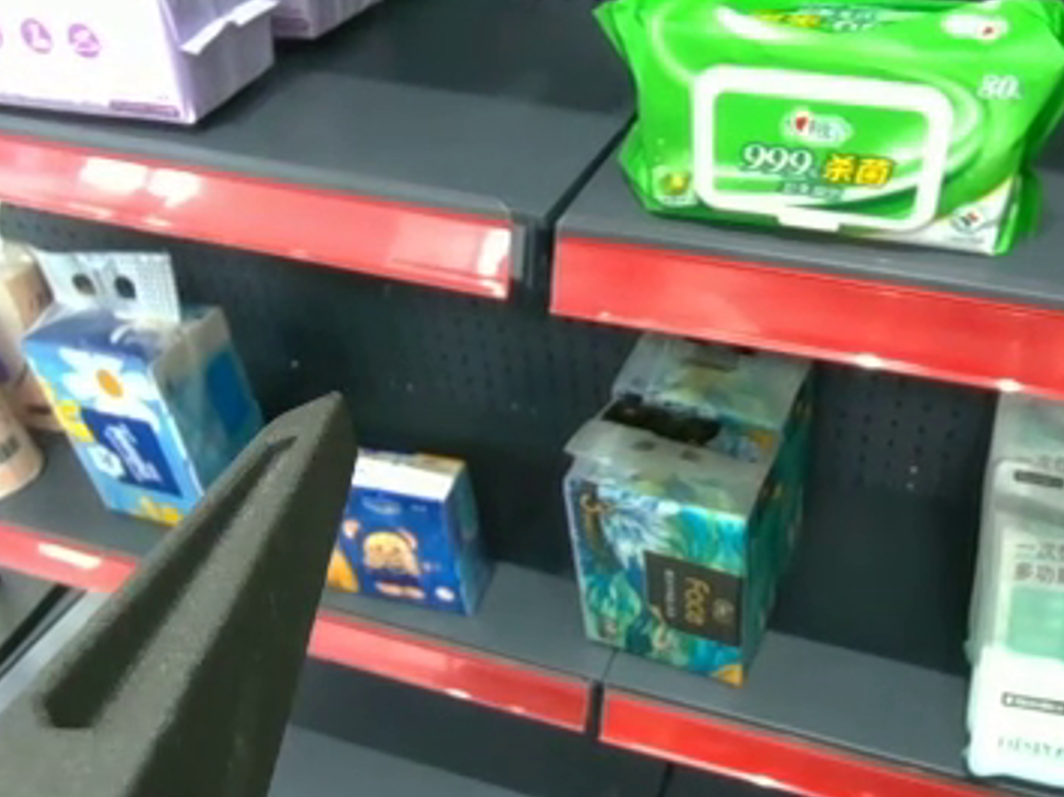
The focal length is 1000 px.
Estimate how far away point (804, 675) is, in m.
0.769
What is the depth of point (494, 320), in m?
0.891
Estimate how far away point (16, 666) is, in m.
1.198
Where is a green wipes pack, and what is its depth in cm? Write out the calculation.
Location: (849, 100)
Edge pixels: (636, 105), (1054, 127)
Span in the image = √((1054 − 636)² + (127 − 105)²) = 419 px
Real span ≈ 18.4 cm
Distance from the camera = focal length × real span / span in the image = 1000 × 18.4 / 419 = 43.9 cm
